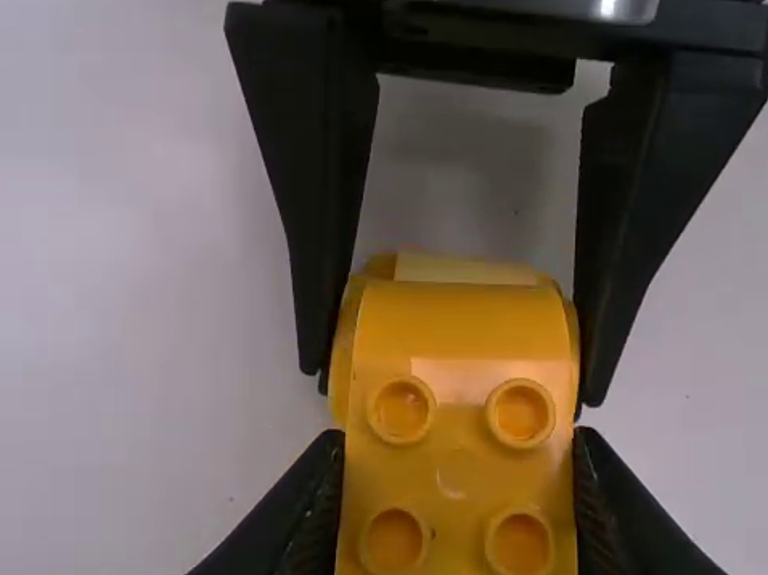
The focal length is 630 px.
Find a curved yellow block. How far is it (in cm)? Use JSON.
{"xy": [465, 476], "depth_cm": 8.8}
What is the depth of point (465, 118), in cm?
19.9
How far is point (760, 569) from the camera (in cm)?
15.5
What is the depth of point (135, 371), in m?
0.16
